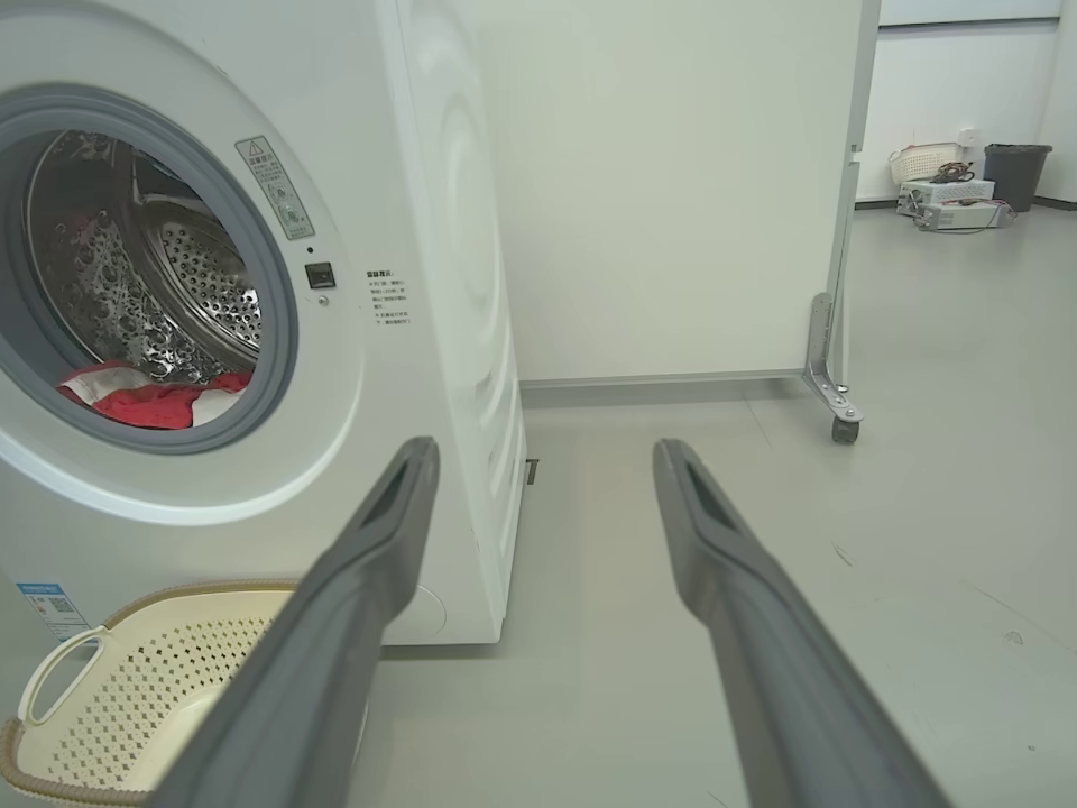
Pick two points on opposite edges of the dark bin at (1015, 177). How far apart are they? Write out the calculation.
Actual size ≈ 24.8 cm
Opposite edges: (983, 176), (1039, 179)
Size in pixels = √((1039 - 983)² + (179 - 176)²) = 56 px
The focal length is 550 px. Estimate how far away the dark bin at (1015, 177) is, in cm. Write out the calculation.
Distance = focal length × actual size / size in pixels = 550 × 24.8 / 56 = 243.6 cm
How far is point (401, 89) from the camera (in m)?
0.400
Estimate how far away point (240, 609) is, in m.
0.624
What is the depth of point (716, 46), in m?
0.855
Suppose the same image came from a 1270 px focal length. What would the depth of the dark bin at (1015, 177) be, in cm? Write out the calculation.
Distance = focal length × actual size / size in pixels = 1270 × 24.8 / 56 = 562.4 cm
